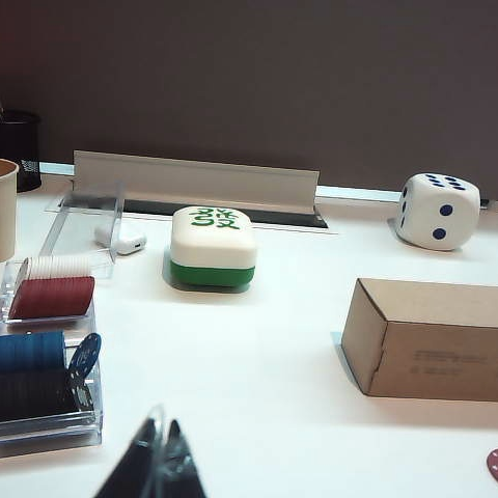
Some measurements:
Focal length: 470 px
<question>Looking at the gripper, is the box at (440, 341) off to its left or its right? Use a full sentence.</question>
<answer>The side of the gripper that the box at (440, 341) is on is the right.</answer>
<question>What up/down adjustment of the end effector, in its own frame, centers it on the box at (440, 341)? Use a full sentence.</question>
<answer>The up/down offset of the box at (440, 341) from the tool axis, in the end effector's frame, is 14.3 centimetres down.</answer>
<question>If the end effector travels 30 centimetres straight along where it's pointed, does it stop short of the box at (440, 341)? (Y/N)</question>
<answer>N</answer>
